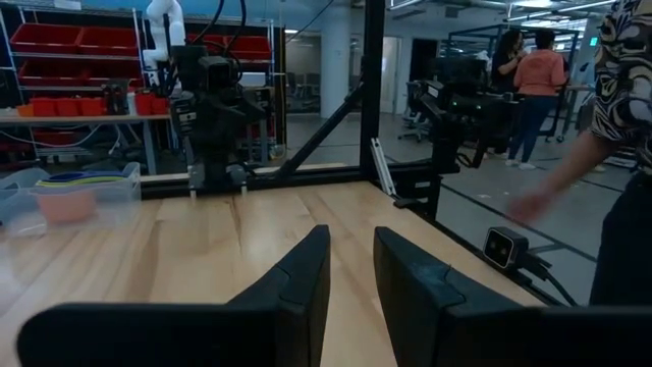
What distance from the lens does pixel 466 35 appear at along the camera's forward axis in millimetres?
5300

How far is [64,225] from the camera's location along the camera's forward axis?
1.803 feet

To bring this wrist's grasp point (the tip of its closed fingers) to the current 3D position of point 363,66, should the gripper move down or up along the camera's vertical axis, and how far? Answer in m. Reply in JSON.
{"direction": "up", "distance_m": 0.296}

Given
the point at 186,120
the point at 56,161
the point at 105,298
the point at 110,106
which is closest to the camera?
the point at 105,298

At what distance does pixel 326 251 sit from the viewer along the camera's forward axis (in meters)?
0.085

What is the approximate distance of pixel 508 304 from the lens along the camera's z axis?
0.062m

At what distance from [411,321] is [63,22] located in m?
5.047

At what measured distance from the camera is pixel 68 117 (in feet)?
8.285

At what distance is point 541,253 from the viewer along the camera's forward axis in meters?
2.133

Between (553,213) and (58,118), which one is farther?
(553,213)

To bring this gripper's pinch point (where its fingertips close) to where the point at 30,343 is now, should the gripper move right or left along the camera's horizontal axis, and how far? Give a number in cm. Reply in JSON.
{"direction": "left", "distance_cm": 4.2}

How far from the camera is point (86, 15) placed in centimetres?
370.0

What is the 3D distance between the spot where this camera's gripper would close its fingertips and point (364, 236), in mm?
450

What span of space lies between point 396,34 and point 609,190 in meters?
3.753

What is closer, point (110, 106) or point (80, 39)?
point (110, 106)

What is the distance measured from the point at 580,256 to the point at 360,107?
2.065m

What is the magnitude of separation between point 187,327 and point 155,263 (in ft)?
1.600

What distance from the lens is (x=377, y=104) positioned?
0.787 metres

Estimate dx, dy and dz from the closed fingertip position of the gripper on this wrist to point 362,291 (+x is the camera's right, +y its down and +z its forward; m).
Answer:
(0.032, 0.111, 0.301)

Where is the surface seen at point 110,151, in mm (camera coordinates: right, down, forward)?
(-2215, -361, 3325)

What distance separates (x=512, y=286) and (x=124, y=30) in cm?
458.2

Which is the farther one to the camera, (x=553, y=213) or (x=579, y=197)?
(x=579, y=197)

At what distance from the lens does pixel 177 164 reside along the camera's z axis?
330.2cm

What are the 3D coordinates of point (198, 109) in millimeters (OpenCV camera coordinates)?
(-205, -122, 517)

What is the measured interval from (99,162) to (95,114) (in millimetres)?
993

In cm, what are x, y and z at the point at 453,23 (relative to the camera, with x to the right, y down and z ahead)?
(209.1, -271.4, 545.7)

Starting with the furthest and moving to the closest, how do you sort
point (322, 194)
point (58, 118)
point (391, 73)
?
point (391, 73)
point (58, 118)
point (322, 194)
